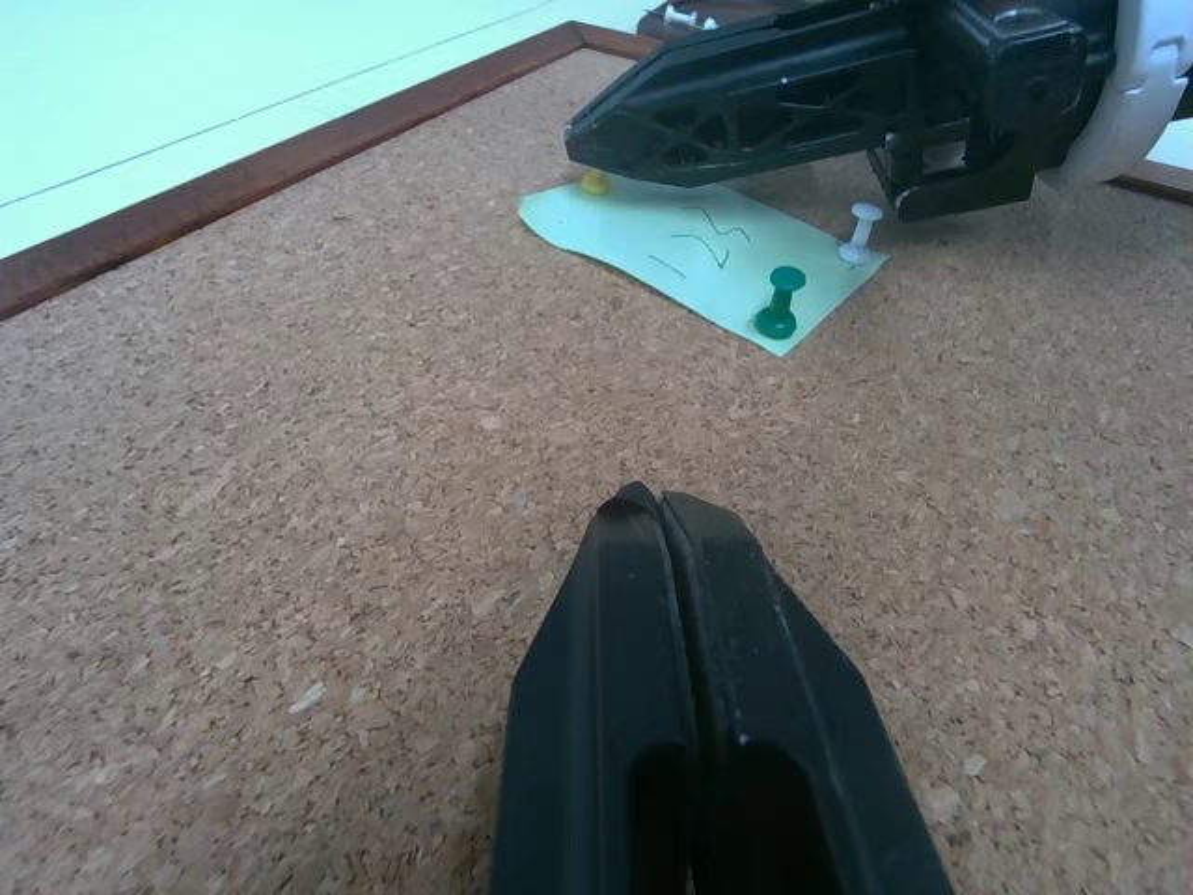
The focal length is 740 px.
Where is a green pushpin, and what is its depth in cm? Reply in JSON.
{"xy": [780, 304], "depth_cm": 14.5}
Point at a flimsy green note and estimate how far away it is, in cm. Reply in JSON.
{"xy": [699, 250], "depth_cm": 17.1}
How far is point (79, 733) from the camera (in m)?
0.088
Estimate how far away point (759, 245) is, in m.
0.174
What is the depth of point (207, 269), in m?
0.159
